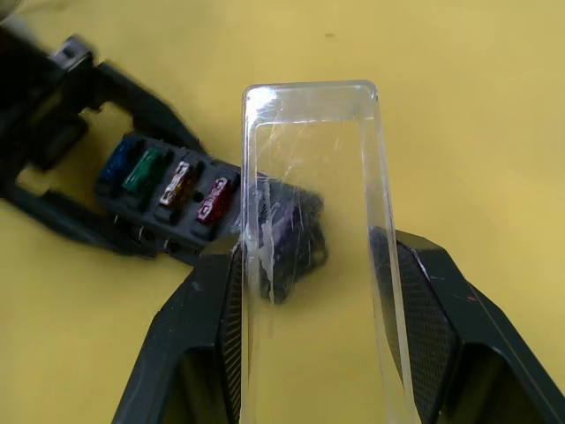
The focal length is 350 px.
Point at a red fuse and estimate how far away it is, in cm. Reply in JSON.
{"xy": [213, 209], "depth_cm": 15.1}
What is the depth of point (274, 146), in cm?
10.5
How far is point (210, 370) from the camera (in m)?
0.060
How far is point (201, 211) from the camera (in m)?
0.151
